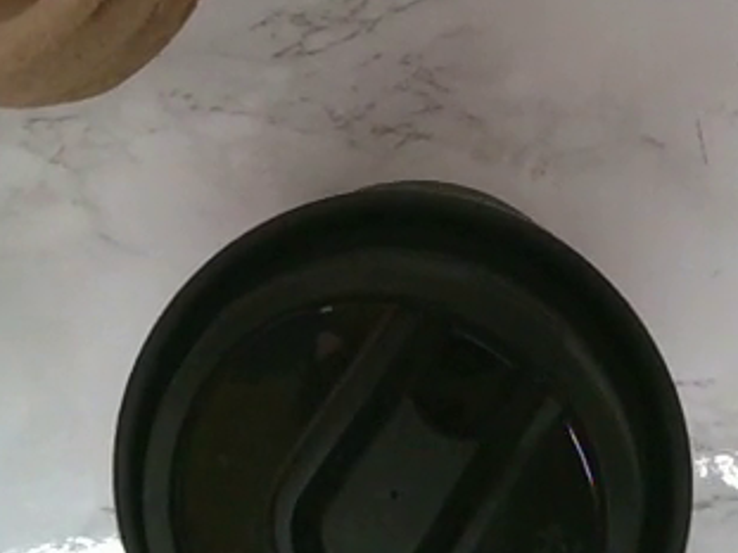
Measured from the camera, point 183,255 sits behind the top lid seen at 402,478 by 10 centimeters.
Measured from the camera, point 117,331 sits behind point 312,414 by 10 centimeters.
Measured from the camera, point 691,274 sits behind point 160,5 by 6 centimeters.
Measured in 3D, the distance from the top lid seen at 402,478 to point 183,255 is 11 centimeters.
